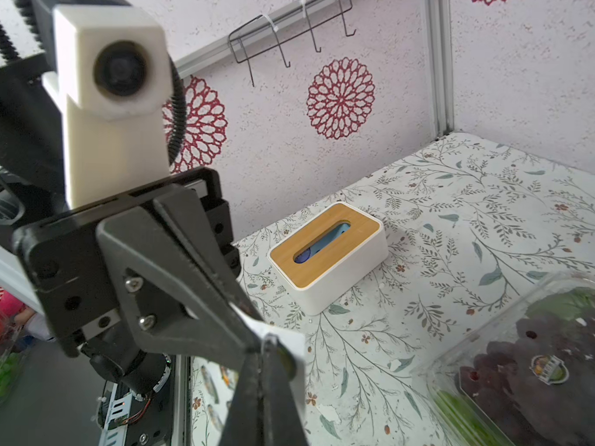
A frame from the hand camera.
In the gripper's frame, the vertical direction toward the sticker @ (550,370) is down.
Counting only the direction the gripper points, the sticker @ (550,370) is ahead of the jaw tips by 0.10 metres.
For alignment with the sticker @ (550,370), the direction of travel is right.
